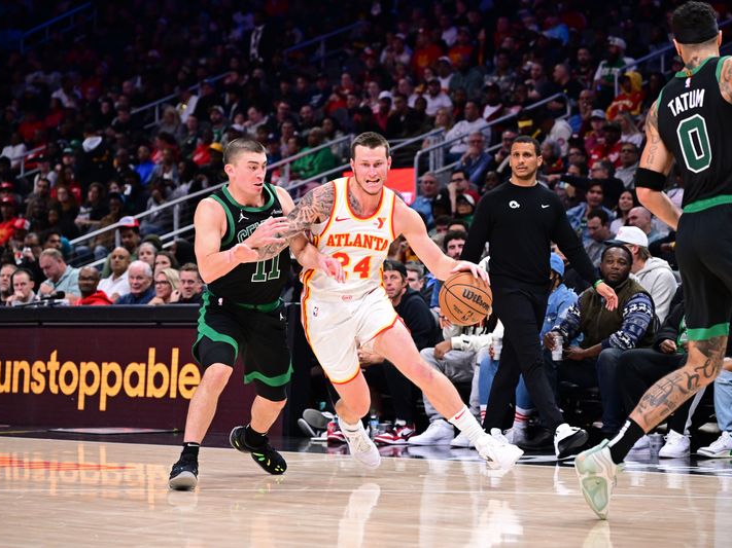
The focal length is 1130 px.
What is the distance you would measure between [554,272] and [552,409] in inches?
76.4

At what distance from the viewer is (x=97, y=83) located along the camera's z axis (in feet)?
71.0

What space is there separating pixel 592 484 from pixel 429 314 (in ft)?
16.9

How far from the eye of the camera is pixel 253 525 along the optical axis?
463 centimetres

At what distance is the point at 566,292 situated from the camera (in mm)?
9376

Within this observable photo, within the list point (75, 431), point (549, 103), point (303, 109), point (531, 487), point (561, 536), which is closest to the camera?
point (561, 536)

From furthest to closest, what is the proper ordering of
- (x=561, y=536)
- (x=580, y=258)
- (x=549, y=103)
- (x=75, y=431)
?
(x=549, y=103) → (x=75, y=431) → (x=580, y=258) → (x=561, y=536)

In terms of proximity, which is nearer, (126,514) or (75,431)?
(126,514)

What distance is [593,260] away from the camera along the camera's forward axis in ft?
35.0

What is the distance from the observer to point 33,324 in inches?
445

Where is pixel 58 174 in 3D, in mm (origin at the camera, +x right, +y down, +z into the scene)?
(-5160, -1674, 19021)

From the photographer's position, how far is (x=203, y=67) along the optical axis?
2061cm

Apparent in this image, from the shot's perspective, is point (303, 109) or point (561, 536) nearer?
point (561, 536)

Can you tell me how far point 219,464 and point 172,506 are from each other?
2259mm

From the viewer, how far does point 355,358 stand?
6.72 metres

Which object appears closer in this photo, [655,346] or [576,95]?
[655,346]

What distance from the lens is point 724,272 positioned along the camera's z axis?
4.62 m

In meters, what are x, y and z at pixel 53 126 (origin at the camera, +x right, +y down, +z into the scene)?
(-5.82, -2.74, 21.09)

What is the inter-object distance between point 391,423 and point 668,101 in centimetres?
591

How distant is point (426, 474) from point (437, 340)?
10.7ft

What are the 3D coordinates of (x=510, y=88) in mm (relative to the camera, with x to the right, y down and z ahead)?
(1990, -2559, 15640)

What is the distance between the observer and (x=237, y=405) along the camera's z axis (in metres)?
10.0

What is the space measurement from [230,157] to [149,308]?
4315mm
